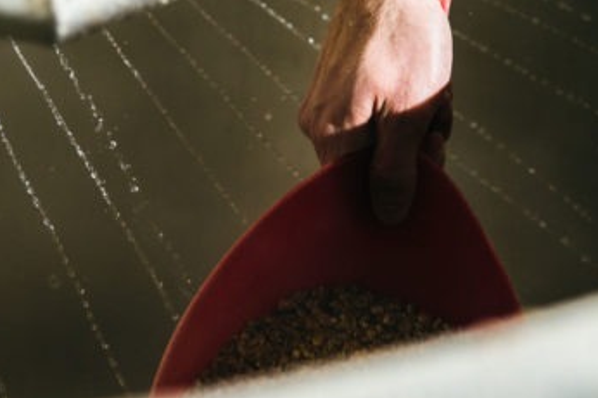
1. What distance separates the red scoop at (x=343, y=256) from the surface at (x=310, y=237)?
3 cm
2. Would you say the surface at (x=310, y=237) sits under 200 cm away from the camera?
yes
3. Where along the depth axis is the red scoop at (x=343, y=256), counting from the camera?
132 cm
